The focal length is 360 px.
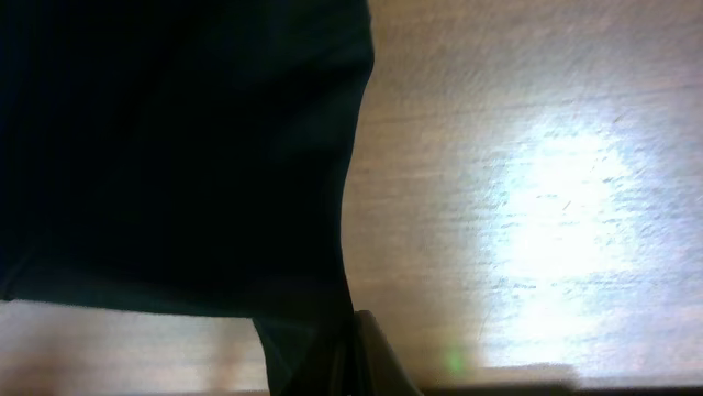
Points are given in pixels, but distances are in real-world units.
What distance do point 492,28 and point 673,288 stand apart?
0.674 ft

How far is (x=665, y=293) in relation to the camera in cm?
22.6

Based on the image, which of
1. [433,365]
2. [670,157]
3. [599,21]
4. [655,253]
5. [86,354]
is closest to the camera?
[599,21]

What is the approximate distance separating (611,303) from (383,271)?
0.498 feet

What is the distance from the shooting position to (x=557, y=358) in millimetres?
264

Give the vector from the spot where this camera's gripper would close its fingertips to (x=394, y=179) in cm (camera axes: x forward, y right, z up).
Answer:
(10.3, 2.6, 4.4)

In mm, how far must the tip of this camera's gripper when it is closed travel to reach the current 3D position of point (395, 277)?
144

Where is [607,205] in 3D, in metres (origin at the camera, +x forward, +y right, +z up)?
(0.197, 0.144, -0.005)

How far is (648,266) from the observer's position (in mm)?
216

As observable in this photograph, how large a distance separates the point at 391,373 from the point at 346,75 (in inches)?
5.60

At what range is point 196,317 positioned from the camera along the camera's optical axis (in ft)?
0.874

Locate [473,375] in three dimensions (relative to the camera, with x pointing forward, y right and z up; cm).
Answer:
(28.0, 9.9, -14.1)

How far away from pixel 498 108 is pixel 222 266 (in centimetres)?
19.2

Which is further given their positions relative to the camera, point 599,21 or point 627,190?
point 627,190

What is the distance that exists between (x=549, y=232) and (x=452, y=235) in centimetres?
5.7

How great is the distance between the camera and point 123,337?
0.285m

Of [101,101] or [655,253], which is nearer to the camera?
[101,101]

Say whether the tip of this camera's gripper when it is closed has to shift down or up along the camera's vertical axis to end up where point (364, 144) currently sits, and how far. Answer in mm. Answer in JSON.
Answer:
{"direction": "up", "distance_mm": 62}

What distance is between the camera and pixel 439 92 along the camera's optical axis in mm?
172

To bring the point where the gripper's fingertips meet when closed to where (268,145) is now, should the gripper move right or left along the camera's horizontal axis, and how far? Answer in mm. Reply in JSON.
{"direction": "left", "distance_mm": 44}

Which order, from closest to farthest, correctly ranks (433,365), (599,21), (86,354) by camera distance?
(599,21) < (433,365) < (86,354)

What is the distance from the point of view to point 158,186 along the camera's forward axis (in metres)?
0.213

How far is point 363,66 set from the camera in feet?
0.553

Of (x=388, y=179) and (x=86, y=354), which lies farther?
(x=86, y=354)

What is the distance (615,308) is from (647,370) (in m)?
0.076

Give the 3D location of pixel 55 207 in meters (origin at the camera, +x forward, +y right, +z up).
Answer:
(0.224, -0.186, -0.007)

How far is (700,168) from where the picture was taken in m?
0.182
